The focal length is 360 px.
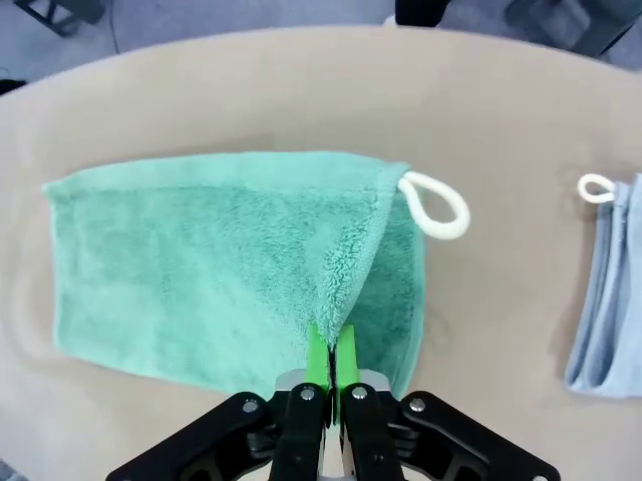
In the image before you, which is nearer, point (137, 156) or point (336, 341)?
point (336, 341)

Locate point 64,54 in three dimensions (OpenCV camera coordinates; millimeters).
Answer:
(-1264, -946, 1278)

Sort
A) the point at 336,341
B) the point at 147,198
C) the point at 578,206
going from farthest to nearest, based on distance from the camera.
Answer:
the point at 147,198
the point at 578,206
the point at 336,341

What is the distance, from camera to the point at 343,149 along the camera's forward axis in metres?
0.25

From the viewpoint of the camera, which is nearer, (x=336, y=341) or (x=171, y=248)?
(x=336, y=341)

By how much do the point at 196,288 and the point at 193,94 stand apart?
153 mm

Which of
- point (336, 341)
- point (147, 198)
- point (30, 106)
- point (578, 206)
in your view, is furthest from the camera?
point (30, 106)

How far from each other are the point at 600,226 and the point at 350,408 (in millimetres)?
251

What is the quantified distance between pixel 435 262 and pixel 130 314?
0.833 ft

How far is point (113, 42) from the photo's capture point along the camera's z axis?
1.23 m

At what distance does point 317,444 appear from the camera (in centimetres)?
8.1

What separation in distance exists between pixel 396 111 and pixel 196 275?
0.18 m

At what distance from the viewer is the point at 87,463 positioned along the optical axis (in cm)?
34.2

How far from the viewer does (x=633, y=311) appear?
199 millimetres

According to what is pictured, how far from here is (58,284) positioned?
0.971 feet

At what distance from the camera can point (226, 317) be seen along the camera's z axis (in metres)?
0.25

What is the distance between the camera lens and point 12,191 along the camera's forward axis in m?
0.31

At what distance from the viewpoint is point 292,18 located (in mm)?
1080

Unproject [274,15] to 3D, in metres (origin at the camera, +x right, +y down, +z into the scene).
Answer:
(-0.170, -0.819, 1.100)

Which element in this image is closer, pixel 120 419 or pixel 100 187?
pixel 100 187

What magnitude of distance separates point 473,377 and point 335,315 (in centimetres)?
18.1

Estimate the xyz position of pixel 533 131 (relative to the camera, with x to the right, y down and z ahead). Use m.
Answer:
(0.154, -0.085, 0.227)

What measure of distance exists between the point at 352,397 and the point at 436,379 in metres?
0.19
